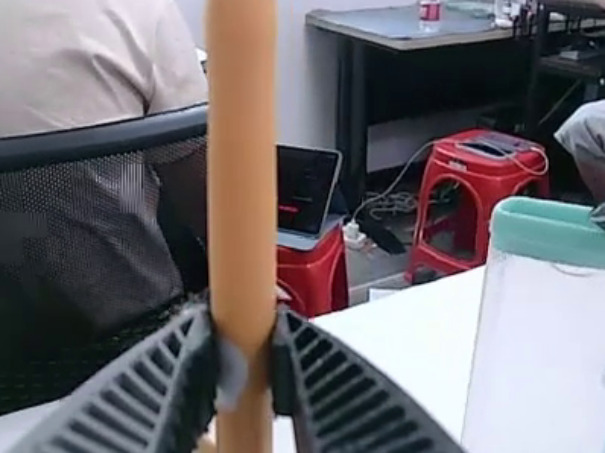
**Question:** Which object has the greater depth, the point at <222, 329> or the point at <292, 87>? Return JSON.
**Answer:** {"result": "point at <292, 87>"}

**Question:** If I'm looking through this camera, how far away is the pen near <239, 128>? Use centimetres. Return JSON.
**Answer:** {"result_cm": 10.8}

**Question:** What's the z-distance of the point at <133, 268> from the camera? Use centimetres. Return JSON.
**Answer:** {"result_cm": 69.4}

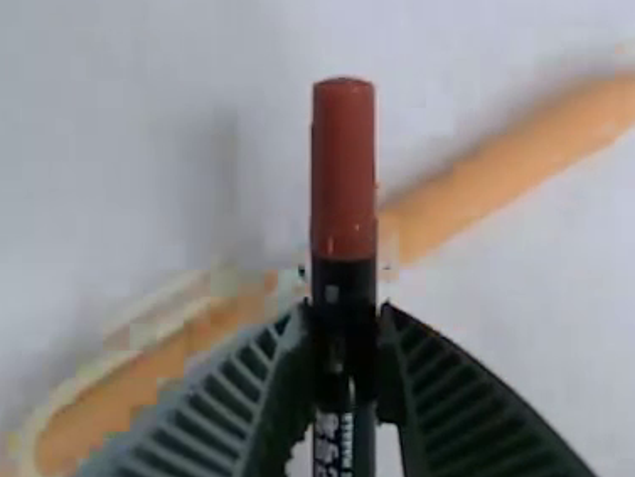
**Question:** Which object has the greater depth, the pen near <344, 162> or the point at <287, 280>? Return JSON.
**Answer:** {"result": "point at <287, 280>"}

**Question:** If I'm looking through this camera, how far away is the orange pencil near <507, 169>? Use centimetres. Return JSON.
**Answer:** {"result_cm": 14.8}

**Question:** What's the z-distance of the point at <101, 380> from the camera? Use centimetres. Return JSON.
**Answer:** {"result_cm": 15.8}

